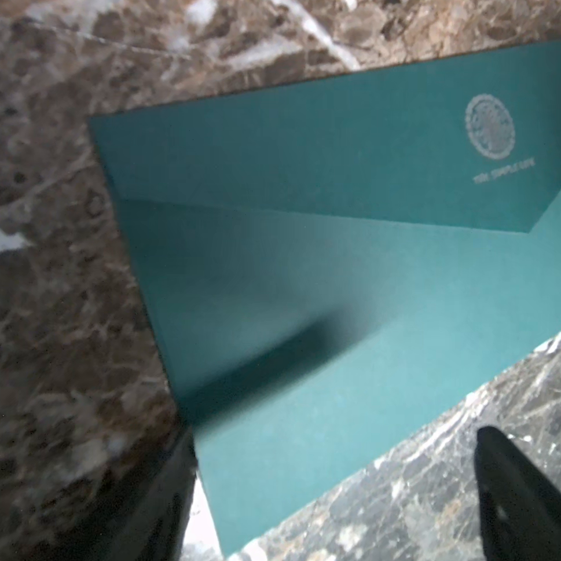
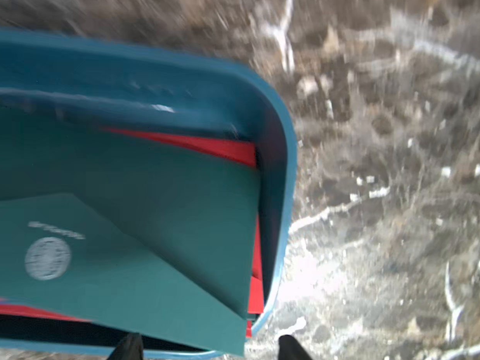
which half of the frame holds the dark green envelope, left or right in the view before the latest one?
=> Right
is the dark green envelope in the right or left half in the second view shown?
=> Left
